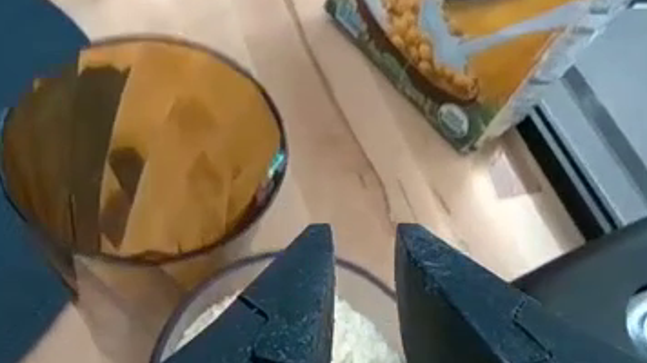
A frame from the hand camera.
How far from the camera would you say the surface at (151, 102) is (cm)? Roughly 22.6 centimeters.
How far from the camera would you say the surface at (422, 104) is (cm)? Roughly 43.3 centimeters.
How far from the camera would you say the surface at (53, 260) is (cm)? Roughly 17.4 centimeters.
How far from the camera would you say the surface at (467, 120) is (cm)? Roughly 40.7 centimeters.
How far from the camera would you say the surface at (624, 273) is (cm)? Roughly 19.6 centimeters.
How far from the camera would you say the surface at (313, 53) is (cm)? Roughly 45.1 centimeters.
